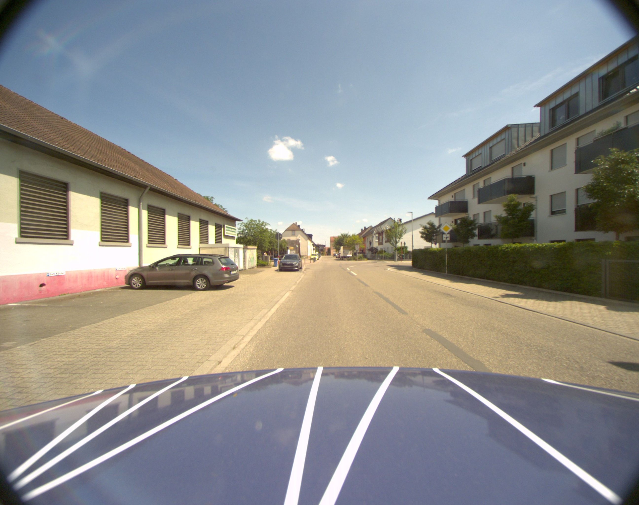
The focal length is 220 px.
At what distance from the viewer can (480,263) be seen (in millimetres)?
12533

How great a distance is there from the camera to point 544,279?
8.83 meters

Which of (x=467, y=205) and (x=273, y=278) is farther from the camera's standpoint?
(x=467, y=205)

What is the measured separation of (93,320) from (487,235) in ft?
69.9

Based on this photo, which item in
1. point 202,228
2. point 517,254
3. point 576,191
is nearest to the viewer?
point 517,254

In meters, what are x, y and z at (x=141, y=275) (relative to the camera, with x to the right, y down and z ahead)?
(-7.11, 0.80, 8.93)

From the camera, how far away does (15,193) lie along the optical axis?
6.67m

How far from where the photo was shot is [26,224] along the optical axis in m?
6.97

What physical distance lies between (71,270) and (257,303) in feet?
23.1

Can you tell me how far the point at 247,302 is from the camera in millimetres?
7596

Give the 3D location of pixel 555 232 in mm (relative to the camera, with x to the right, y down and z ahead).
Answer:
(14007, -1328, 13401)

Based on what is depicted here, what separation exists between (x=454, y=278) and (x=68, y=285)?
1781cm

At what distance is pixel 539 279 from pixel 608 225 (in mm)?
2721

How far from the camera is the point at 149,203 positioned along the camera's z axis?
463 inches

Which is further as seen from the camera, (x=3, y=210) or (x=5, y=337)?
(x=3, y=210)

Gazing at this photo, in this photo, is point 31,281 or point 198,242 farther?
point 198,242

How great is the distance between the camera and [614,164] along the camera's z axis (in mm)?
7367

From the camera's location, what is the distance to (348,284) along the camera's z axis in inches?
449

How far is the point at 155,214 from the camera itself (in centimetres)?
1239

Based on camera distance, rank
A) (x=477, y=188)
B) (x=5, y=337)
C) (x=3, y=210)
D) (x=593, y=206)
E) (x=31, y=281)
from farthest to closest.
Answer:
(x=477, y=188)
(x=593, y=206)
(x=31, y=281)
(x=3, y=210)
(x=5, y=337)

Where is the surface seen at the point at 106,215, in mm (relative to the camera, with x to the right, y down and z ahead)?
(-9099, -1680, 9520)

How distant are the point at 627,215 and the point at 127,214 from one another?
19.1m

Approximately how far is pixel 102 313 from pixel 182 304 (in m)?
1.87
